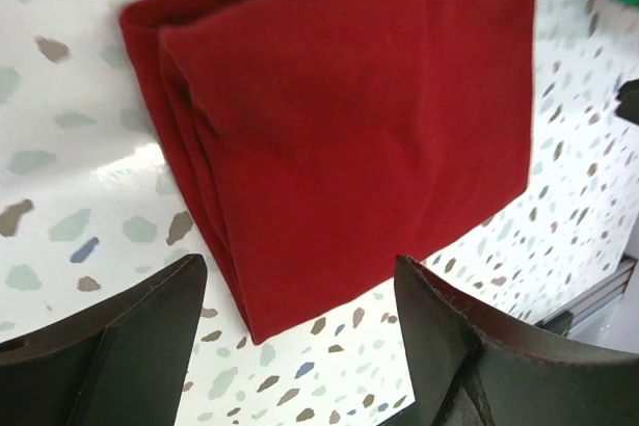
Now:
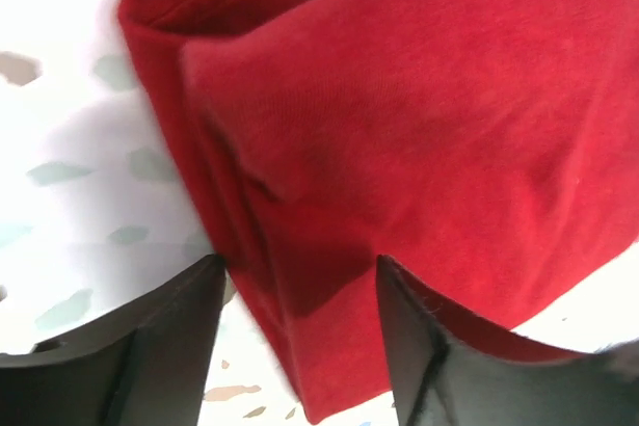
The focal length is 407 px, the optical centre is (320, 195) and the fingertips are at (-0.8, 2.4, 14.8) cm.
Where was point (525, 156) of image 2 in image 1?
[385, 116]
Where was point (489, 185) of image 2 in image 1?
[365, 137]
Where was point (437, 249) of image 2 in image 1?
[338, 186]
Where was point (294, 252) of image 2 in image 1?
[233, 181]
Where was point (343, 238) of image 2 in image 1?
[266, 173]
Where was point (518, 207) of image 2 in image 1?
[392, 157]
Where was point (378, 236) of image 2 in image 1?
[291, 171]
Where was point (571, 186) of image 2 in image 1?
[429, 144]
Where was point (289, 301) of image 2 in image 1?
[232, 227]
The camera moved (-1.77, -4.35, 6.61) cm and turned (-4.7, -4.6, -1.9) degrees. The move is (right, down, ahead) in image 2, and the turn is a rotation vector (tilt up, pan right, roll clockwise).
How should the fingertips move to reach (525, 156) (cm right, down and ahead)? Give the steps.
Same point in image 1: (385, 116)
Lens distortion: small
Without the rotation = (385, 116) rotated by (4.7, 4.6, 1.9) degrees = (424, 82)
Disparity in x = 424 - 525 = -101 px
Pixels from centre = 424 - 320 = 104 px
Depth = (focal length * move right - pixels from centre * move ahead) / disparity = (407 * (-1.77) - 104 * 6.61) / (-101) = (-720.39 - 687.44) / (-101) = -1407.83 / (-101) = 13.9 cm
Right of the camera = (x - centre x) * depth / focal length = (525 - 320) * 13.9 / 407 = 7.0 cm
Down from the camera = (y - centre y) * depth / focal length = (156 - 195) * 13.9 / 407 = -1.3 cm
From the fingertips = (right, down, depth) - fingertips = (7.0, -1.3, 13.9) - (-0.8, 2.4, 14.8) = (7.8, -3.7, -0.9) cm
If I closed now, would that point be between the fingertips? no
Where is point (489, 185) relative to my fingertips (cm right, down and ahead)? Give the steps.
Same point in image 1: (365, 137)
Lens distortion: small
Without the rotation = (365, 137) rotated by (4.7, 4.6, 1.9) degrees = (402, 104)
Disparity in x = 402 - 489 = -87 px
Pixels from centre = 402 - 320 = 82 px
Depth = (focal length * move right - pixels from centre * move ahead) / disparity = (407 * (-1.77) - 82 * 6.61) / (-87) = (-720.39 - 542.02) / (-87) = -1262.41 / (-87) = 14.5 cm
Right of the camera = (x - centre x) * depth / focal length = (489 - 320) * 14.5 / 407 = 6.0 cm
Down from the camera = (y - centre y) * depth / focal length = (185 - 195) * 14.5 / 407 = -0.4 cm
From the fingertips = (right, down, depth) - fingertips = (6.0, -0.4, 14.5) - (-0.8, 2.4, 14.8) = (6.8, -2.8, -0.3) cm
If I closed now, would that point be between the fingertips? no
